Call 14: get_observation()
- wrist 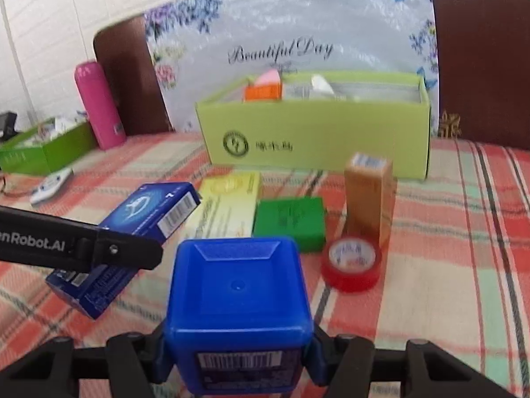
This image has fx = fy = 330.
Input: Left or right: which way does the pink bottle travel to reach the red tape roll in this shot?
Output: right
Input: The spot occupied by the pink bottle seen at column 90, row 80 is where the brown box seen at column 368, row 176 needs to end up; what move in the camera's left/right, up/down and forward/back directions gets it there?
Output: left: 38.0 centimetres; up: 27.2 centimetres; forward: 33.5 centimetres
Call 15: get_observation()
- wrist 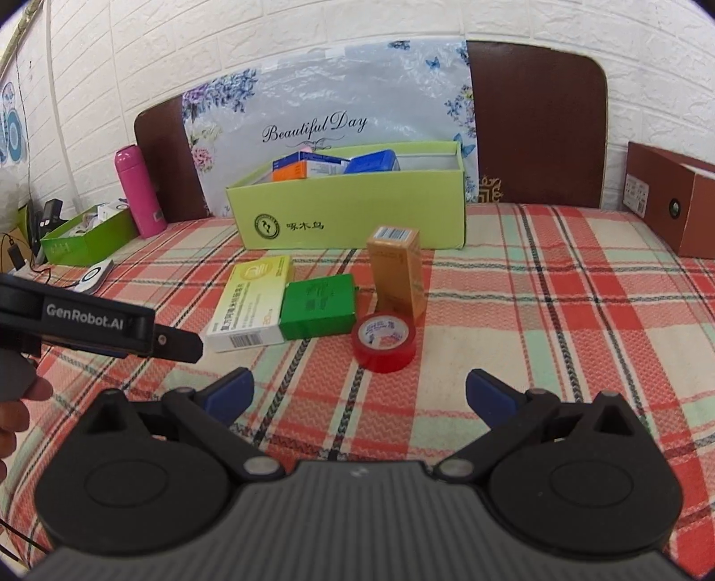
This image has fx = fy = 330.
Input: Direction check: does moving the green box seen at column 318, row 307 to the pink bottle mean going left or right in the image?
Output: left
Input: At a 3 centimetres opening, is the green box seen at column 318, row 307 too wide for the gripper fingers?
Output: yep
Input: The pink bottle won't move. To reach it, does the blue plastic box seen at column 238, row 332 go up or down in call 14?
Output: up
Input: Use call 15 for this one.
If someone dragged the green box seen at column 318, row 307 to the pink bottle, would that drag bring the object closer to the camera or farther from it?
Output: farther
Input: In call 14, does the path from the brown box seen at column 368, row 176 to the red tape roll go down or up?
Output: down
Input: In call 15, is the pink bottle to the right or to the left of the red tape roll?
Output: left
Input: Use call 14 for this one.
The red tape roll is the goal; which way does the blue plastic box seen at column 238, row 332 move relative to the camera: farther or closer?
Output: farther
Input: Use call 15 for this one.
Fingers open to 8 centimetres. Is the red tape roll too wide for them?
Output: nope
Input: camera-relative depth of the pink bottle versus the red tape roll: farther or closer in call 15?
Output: farther
